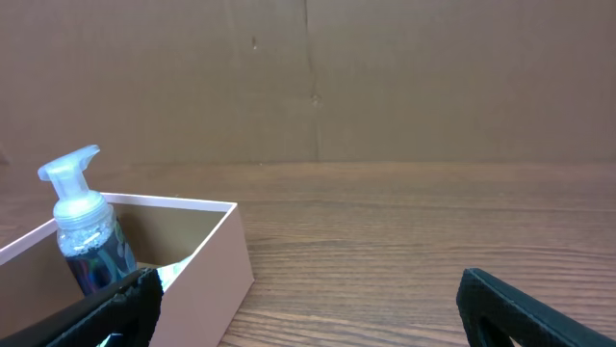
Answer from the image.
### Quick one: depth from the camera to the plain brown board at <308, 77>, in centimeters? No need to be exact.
About 56 cm.

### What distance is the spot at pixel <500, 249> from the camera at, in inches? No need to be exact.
About 14 in.

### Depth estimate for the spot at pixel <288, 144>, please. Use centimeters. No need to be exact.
About 63 cm.

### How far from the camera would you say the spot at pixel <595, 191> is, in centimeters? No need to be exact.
About 45 cm.

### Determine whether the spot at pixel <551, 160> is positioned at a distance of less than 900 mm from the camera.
Yes.

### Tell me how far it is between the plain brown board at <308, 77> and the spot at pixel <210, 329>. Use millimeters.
About 433 mm.

